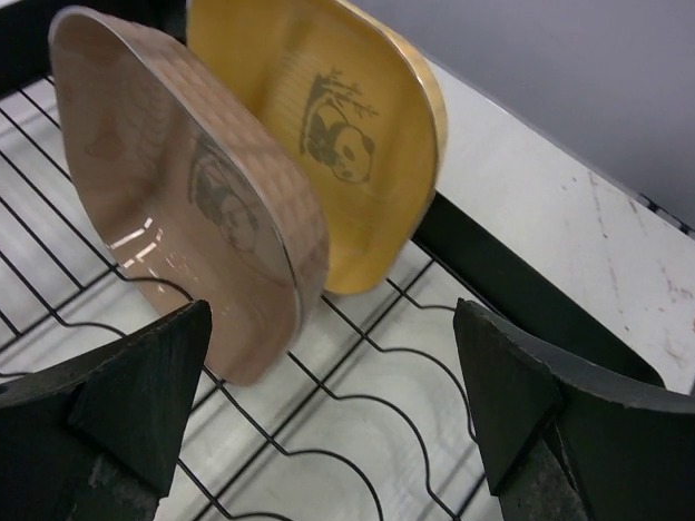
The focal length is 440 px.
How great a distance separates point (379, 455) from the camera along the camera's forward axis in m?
0.220

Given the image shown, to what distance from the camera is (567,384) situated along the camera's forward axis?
7.6cm

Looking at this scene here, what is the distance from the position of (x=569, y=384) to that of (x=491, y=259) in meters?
0.159

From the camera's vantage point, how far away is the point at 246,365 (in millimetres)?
212

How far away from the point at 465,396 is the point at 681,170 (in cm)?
27.0

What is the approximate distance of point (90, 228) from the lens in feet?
0.861

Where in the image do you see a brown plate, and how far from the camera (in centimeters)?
[179, 203], 22.4 centimeters

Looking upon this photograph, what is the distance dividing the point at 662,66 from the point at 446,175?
171 millimetres

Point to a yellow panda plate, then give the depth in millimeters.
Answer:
[334,135], 223 millimeters

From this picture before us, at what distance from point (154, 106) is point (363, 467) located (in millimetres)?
195

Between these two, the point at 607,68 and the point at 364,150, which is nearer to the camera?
the point at 364,150

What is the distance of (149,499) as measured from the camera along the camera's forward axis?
10.6 centimetres

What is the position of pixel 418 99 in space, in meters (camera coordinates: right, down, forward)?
(0.029, -0.065, 0.174)

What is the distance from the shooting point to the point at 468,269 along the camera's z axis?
0.250m

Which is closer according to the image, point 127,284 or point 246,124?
point 246,124

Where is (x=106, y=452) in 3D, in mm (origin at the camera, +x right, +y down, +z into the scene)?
(-48, 38, 86)

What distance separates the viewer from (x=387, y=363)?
0.243 metres

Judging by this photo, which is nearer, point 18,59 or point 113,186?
point 113,186

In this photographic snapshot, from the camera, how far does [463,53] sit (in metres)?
0.403
